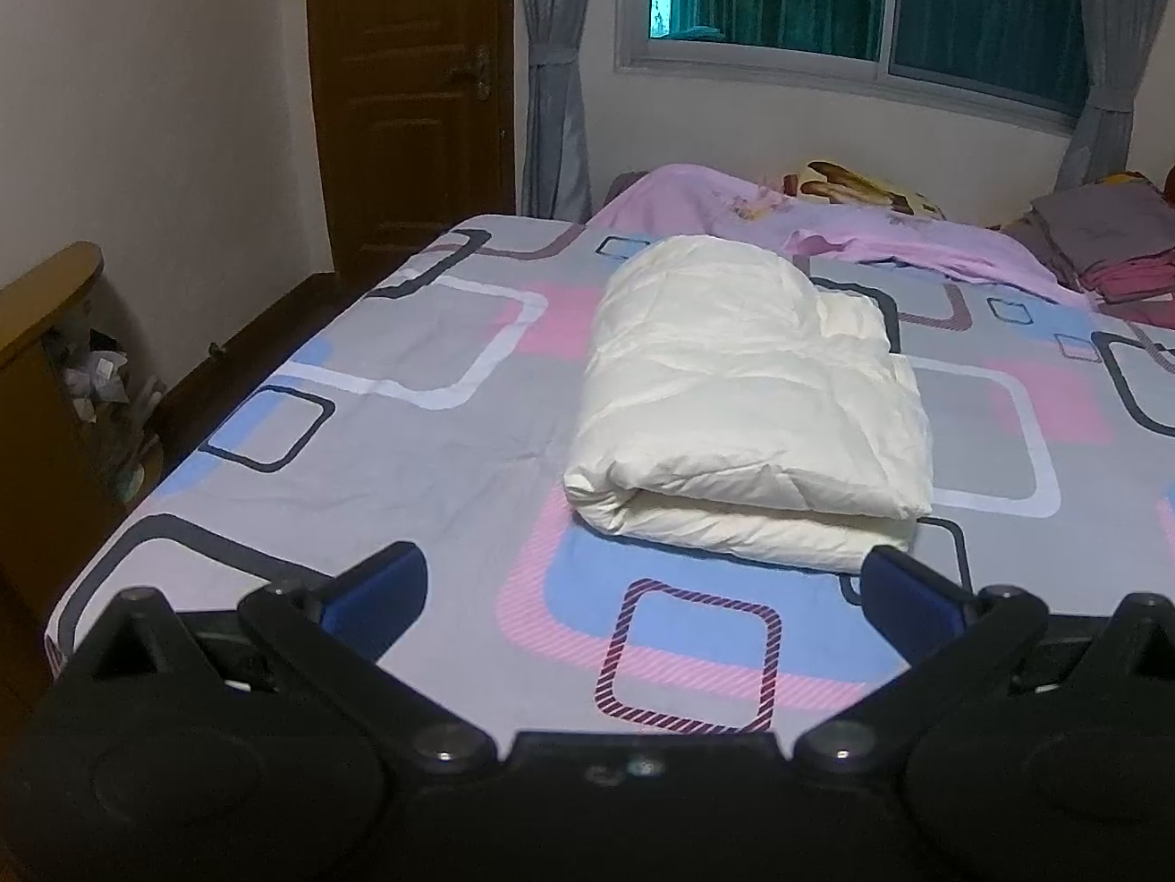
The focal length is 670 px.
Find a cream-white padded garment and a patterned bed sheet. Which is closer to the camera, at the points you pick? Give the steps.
Cream-white padded garment: pixel (744, 402), depth ≈ 42.8 cm
Patterned bed sheet: pixel (377, 429), depth ≈ 54.0 cm
Comparison: 42.8 < 54.0
Answer: cream-white padded garment
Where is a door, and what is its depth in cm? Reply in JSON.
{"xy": [413, 45], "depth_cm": 197.5}
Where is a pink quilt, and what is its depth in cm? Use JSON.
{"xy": [842, 224], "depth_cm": 110.9}
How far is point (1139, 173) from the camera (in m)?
1.799
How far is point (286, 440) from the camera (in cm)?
51.5
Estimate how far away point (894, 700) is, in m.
0.066
